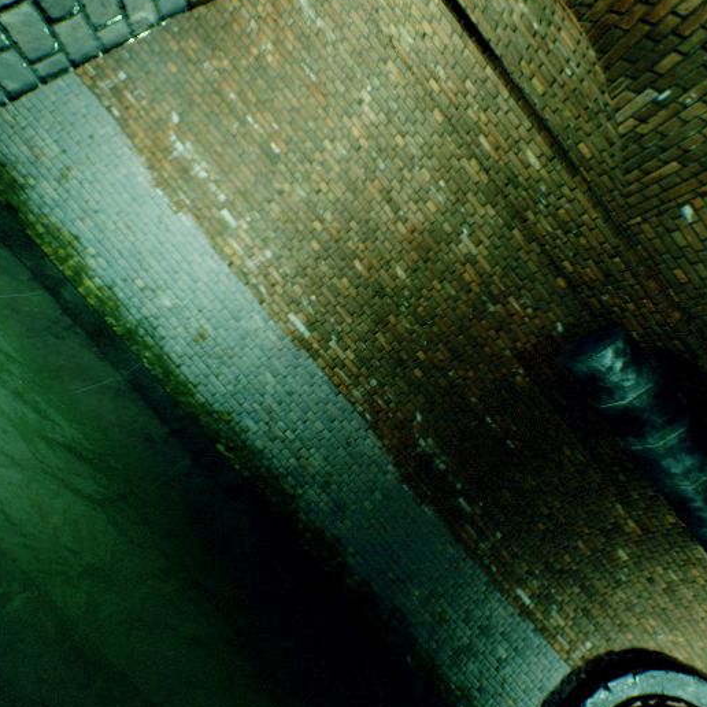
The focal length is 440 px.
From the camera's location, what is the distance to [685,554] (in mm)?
5623

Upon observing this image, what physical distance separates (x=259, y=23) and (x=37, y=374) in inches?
181

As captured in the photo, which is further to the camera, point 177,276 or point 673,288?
point 177,276

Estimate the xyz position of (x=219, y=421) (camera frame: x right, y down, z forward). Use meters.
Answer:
(-1.69, 0.87, 5.63)

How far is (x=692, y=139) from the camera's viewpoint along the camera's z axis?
2742 millimetres

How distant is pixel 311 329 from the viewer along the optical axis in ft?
19.3

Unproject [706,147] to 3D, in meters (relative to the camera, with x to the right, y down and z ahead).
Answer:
(2.25, -1.31, 2.74)

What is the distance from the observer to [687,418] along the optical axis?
3.78 metres

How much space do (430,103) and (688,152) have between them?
2.55 m

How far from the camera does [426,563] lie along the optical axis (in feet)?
19.5

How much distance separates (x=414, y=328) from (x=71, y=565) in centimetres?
434

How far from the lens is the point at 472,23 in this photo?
3605 mm

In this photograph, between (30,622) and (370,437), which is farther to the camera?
(370,437)

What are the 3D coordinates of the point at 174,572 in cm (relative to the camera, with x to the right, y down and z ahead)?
(-162, 200, 402)

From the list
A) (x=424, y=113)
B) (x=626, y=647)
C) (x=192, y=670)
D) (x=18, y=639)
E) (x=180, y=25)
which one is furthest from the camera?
(x=626, y=647)

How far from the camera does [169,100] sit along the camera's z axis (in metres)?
5.72

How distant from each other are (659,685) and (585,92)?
25.3 ft

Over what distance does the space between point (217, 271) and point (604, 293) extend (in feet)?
14.8

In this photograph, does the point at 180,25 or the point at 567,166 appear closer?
the point at 567,166

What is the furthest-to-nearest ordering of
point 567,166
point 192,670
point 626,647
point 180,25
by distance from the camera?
point 626,647 → point 180,25 → point 567,166 → point 192,670

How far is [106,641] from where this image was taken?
2.70 m

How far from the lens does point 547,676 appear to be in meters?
6.13

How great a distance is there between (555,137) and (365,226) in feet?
8.34
